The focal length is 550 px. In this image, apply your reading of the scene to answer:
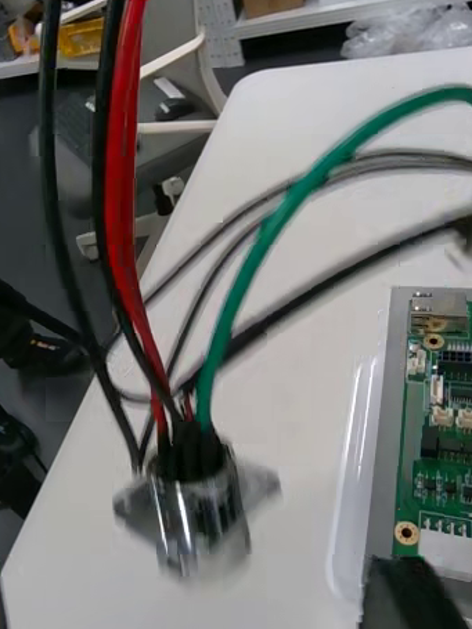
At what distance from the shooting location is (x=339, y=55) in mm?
2390

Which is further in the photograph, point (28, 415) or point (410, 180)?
point (28, 415)

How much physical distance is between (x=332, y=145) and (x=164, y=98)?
0.968 metres

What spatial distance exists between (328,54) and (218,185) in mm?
2064

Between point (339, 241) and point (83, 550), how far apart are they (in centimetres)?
37.4

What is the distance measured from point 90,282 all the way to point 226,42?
1.392m

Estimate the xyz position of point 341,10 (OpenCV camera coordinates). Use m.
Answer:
(0.449, -1.313, 2.401)

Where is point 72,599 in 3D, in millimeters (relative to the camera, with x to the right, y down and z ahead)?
(-116, 204, 372)

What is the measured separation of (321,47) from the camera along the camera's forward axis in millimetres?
2502

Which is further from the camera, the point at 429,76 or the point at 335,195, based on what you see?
the point at 429,76

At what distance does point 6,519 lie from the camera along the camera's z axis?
134.8 cm

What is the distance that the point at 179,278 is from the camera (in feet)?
1.893

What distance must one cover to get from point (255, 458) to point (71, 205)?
103.9 cm

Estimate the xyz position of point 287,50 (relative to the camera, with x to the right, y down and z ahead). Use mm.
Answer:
(234, -1226, 2567)

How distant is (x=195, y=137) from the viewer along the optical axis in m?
1.354

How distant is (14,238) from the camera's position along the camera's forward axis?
212.2 centimetres

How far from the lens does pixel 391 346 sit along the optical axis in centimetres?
27.9

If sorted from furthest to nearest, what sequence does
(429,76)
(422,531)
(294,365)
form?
(429,76) > (294,365) > (422,531)

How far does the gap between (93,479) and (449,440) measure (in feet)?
0.982

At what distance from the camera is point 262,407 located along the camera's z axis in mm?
450

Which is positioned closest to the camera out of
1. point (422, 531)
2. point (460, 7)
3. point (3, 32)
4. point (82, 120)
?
point (422, 531)

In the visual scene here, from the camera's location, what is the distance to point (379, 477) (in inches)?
9.22

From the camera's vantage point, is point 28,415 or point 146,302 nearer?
point 146,302
